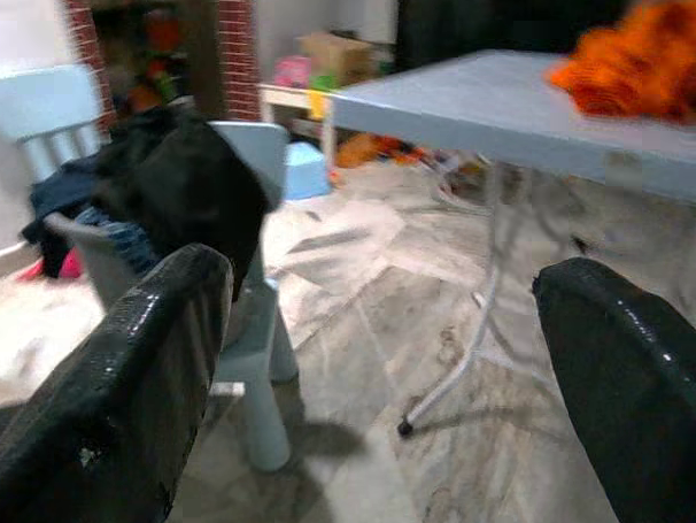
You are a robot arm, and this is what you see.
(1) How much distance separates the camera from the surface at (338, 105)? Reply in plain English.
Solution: The z-distance from the camera to the surface at (338, 105) is 66.2 centimetres.
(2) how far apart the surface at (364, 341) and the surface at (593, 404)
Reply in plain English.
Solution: The surface at (593, 404) lies at a distance from the surface at (364, 341) of about 126.2 centimetres.
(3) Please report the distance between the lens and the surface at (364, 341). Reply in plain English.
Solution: The surface at (364, 341) is at a depth of 132.7 centimetres.
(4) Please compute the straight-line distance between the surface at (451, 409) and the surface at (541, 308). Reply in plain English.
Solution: The surface at (451, 409) and the surface at (541, 308) are 109.2 centimetres apart.
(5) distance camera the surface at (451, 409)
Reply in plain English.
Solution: The camera's distance to the surface at (451, 409) comes out to 111.6 centimetres.
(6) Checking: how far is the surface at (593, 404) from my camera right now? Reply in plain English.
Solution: Looking through the camera, the surface at (593, 404) is about 8.2 centimetres away.
